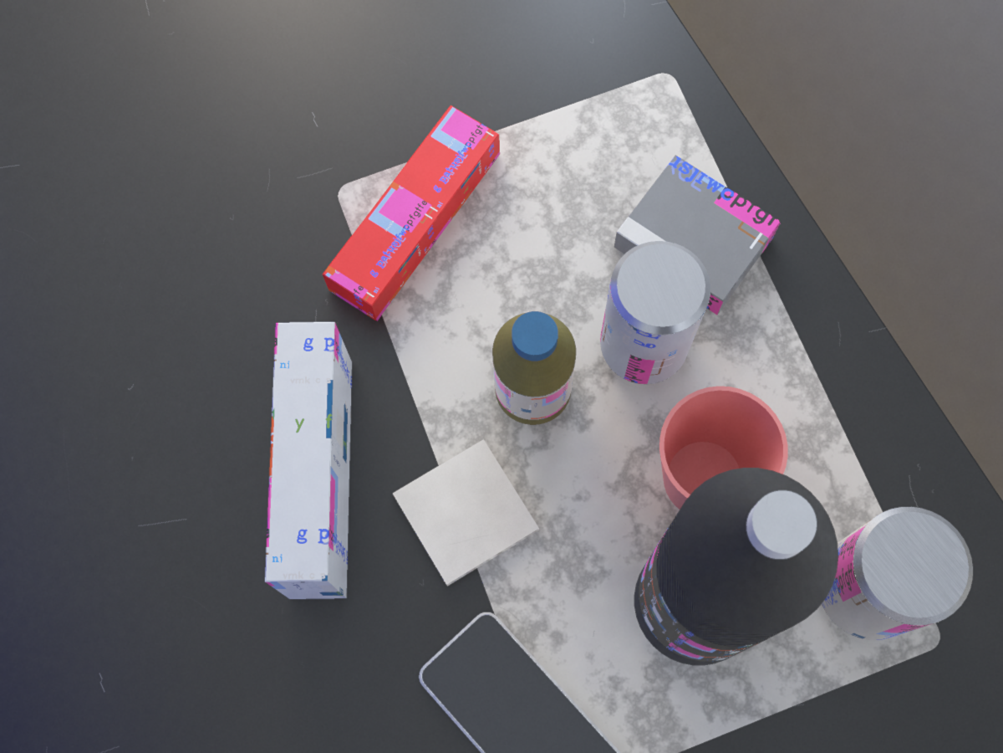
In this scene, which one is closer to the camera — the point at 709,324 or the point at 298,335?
the point at 298,335

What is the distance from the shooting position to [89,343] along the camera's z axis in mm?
952

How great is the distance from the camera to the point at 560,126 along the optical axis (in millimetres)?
998

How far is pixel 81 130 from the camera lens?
1004mm

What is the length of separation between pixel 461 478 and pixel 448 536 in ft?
0.142

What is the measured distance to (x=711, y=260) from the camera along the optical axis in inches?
36.63

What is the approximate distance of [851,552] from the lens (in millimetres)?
798

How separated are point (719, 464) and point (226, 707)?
38.8cm

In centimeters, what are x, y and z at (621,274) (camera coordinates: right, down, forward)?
(7.9, -6.7, 83.0)

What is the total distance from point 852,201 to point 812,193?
0.106 m

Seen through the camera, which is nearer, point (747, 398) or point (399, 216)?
point (747, 398)

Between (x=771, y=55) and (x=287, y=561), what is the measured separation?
1085 mm

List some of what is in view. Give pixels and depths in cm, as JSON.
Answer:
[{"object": "box", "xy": [701, 226], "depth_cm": 93.8}]

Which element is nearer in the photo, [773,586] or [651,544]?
[773,586]

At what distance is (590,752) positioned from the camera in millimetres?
852

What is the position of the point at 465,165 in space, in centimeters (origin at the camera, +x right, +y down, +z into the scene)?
(-2.7, -15.9, 95.2)

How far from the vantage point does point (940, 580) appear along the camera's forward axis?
2.562 feet

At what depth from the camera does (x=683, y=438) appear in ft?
2.947
